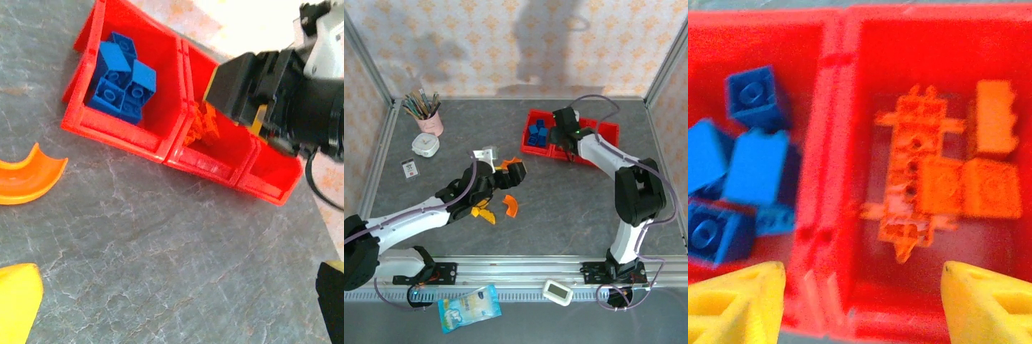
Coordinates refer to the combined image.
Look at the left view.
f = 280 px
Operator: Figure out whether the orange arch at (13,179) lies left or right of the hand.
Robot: From the hand's current position, the orange arch at (13,179) is to the left.
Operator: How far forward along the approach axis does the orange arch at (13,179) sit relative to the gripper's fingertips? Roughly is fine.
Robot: Measured along the approach axis, the fingertips are short of the orange arch at (13,179) by 14 cm.
